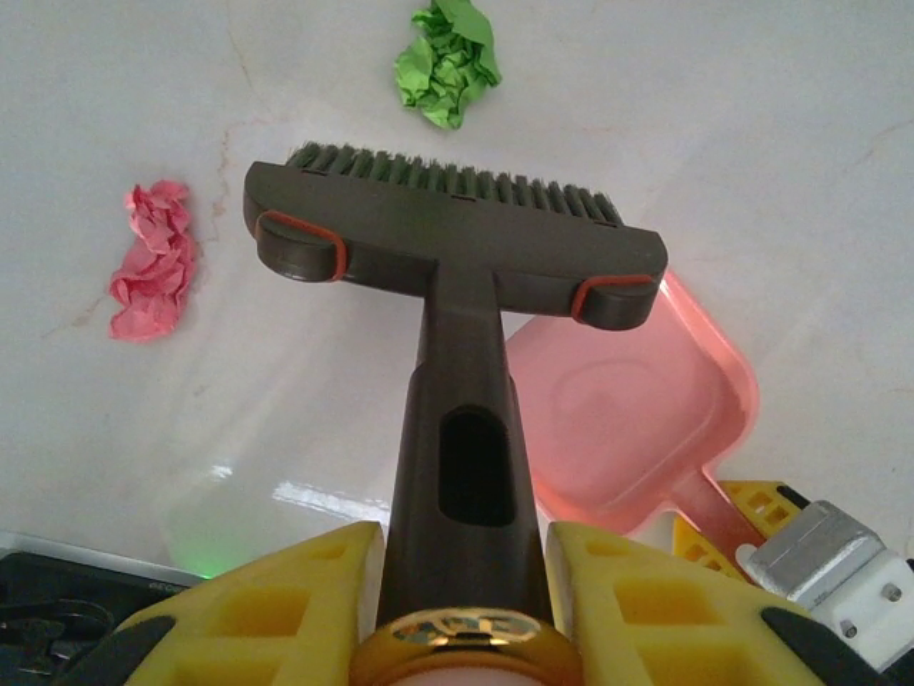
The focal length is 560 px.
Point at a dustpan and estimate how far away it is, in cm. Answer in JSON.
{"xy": [629, 415], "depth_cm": 33.3}
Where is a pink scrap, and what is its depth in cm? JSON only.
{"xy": [150, 260], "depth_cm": 27.7}
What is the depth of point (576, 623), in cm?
6.9
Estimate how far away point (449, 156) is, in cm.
30.4
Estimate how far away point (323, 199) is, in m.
0.175
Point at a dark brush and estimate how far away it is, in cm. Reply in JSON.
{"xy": [457, 243], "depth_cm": 17.1}
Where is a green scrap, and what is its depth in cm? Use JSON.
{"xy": [450, 60], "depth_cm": 27.9}
